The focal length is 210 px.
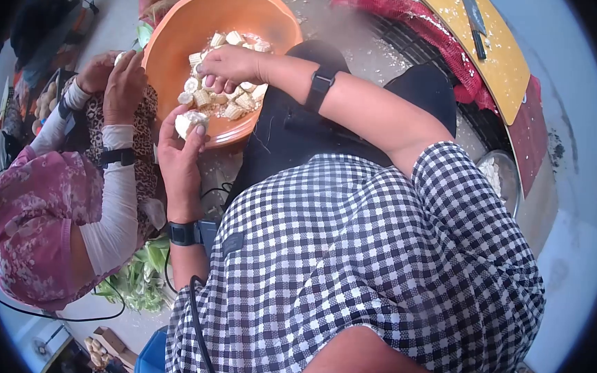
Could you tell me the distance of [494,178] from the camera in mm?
612

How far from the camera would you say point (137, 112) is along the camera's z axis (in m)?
0.394

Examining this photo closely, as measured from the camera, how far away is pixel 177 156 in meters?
0.250

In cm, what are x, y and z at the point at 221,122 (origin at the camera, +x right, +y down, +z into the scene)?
(-25.3, -21.3, 64.5)

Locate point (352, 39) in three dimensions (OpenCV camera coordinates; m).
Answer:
(0.199, -0.528, 0.609)

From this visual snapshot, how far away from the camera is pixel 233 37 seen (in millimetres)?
559

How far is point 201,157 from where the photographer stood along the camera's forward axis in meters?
0.673

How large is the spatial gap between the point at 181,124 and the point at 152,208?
0.279m

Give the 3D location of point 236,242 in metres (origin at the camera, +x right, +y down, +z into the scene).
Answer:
(-0.065, 0.060, 0.214)

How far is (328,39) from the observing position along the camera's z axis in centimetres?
61.9

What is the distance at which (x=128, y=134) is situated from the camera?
0.870 feet

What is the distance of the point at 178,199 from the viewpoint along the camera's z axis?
0.257 metres

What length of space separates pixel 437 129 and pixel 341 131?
0.465ft

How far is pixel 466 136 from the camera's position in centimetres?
68.7

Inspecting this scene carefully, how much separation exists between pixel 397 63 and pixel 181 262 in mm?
869
